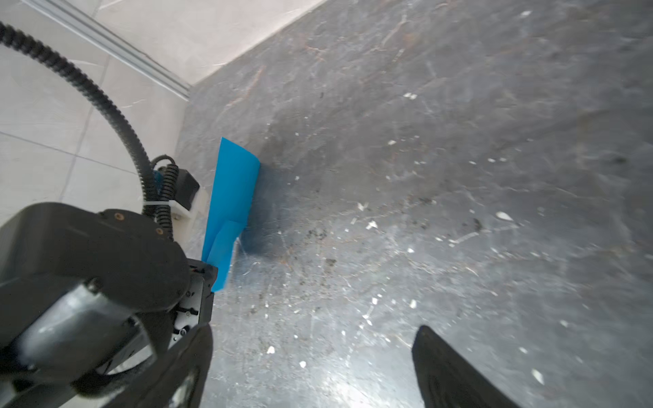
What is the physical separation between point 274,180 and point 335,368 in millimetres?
245

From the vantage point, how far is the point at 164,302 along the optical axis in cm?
11.7

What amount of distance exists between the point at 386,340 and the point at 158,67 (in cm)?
83.9

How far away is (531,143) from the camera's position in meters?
0.186

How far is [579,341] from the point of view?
149mm

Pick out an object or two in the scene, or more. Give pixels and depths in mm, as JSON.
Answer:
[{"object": "paper", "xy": [232, 198], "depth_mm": 334}]

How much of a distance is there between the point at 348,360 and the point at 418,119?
24.7 cm

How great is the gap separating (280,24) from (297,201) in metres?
0.359

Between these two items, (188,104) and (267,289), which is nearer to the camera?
(267,289)

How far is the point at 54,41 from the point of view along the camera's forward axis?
52.7 centimetres

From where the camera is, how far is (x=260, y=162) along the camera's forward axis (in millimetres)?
394

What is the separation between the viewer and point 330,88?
0.335 m

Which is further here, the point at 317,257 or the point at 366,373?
the point at 317,257

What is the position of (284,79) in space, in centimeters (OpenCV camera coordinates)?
(-5.1, -21.0, 40.8)

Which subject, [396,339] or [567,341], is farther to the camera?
[396,339]

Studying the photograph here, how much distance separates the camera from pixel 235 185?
0.341 metres

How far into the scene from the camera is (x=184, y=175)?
218mm

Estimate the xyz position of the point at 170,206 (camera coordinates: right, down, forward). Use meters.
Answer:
(-0.125, 0.002, 0.202)
